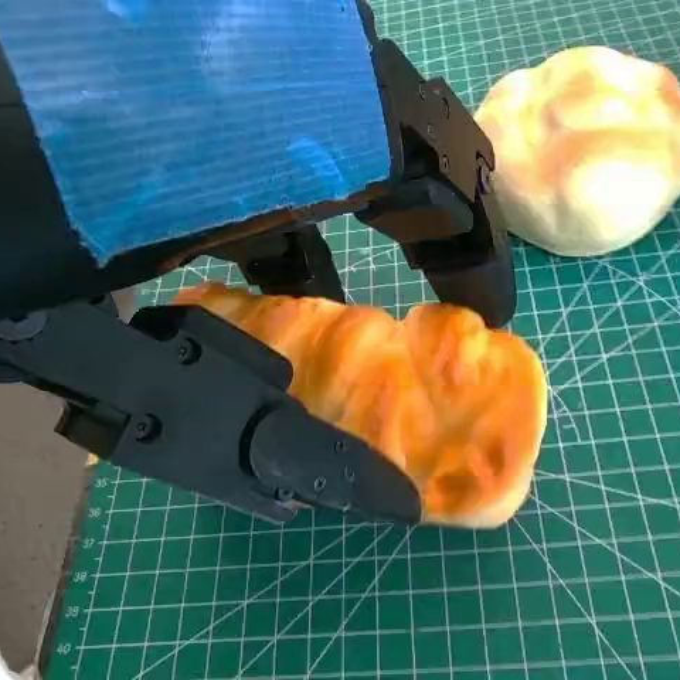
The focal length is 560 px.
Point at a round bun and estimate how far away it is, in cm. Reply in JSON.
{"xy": [598, 140], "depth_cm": 17.5}
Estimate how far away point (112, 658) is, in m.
0.155
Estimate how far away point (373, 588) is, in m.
0.156
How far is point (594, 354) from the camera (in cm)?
18.4
